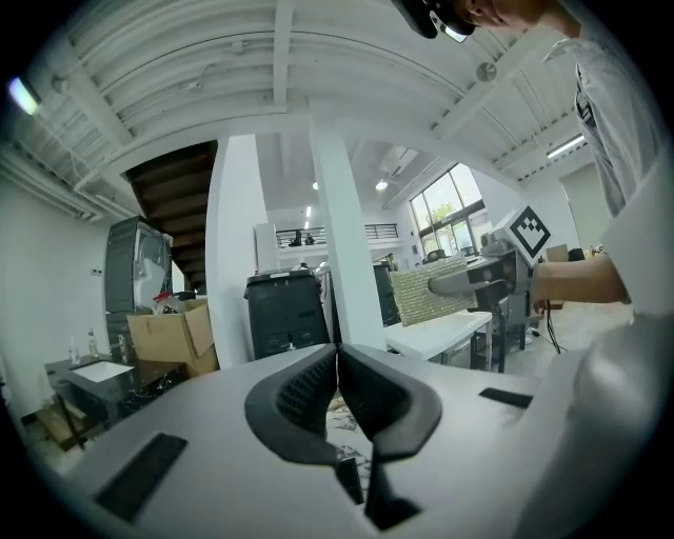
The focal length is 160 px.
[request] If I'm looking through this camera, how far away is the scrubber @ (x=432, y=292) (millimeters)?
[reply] 219 millimeters
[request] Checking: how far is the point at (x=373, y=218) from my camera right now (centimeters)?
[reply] 661.6 centimeters
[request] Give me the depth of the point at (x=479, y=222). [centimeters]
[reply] 430.9 centimeters
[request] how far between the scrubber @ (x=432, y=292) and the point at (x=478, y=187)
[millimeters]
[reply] 6326 millimeters
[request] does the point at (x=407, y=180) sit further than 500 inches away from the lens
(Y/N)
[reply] N
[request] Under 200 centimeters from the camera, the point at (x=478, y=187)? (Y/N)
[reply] N
